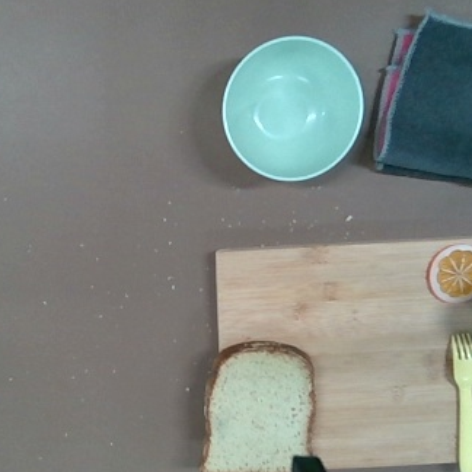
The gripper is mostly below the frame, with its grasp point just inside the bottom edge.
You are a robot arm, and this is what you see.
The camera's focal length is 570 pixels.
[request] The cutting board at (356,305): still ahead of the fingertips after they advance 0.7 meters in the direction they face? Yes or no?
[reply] No
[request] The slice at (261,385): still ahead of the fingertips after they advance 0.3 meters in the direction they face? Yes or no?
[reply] Yes
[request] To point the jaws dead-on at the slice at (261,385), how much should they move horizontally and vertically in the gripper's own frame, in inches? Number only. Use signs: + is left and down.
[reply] -4.1, 4.1
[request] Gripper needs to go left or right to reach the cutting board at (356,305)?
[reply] right
